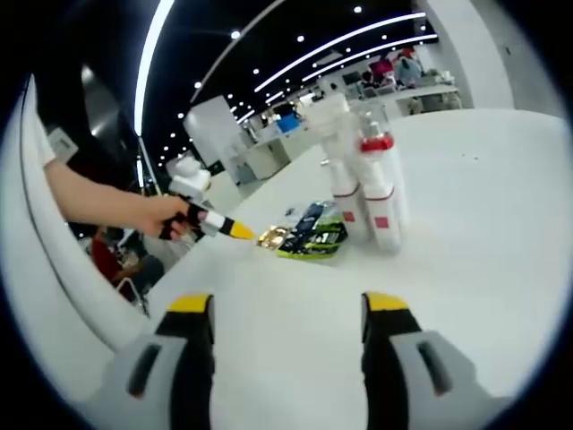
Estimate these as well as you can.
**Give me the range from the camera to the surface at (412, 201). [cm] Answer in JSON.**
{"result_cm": 24.8}

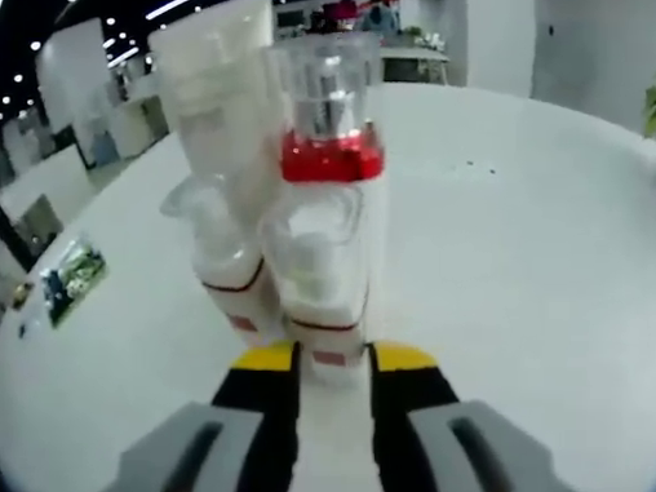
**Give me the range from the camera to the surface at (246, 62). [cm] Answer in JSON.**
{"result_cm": 7.6}

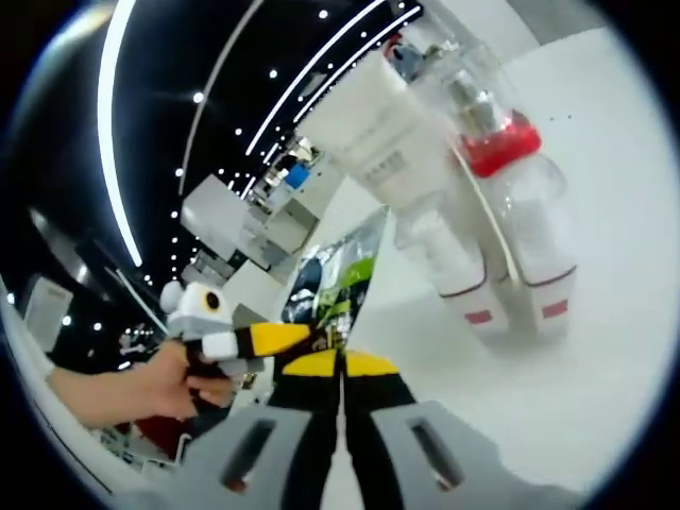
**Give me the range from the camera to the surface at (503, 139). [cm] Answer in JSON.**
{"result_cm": 6.0}

